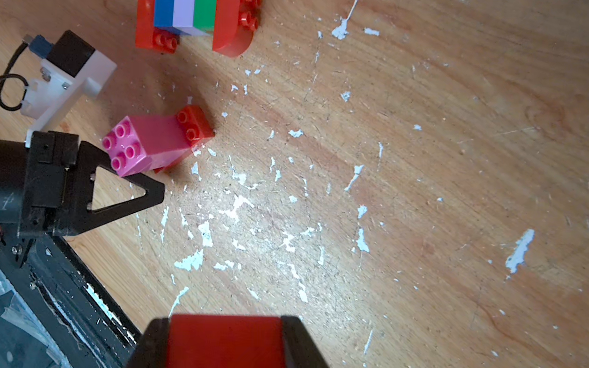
> How far from the camera would you say point (199, 364) is? Tell me briefly.
Depth: 76 mm.
> what depth is point (519, 54) at
Tell me briefly.
Roughly 216 mm from the viewpoint.
> Depth check: is point (463, 144) in front of point (220, 137) from the camera's point of view?
Yes.
> What's the depth of point (132, 271) in this frame? Tell me briefly.
325 mm or so.
